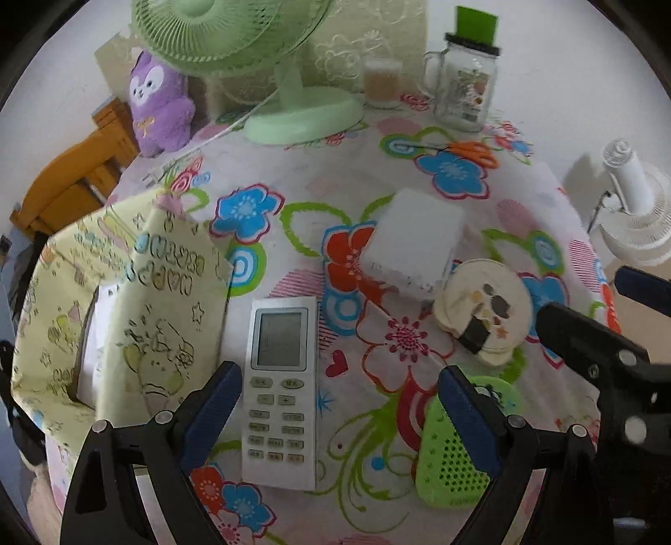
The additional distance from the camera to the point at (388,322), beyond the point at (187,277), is 37 mm.
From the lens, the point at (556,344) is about 71 mm away.
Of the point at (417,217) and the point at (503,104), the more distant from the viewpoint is the point at (503,104).
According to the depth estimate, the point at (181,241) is 127 mm from the camera.
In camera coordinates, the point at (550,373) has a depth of 140 mm.
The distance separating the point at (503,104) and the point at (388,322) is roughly 499 mm.
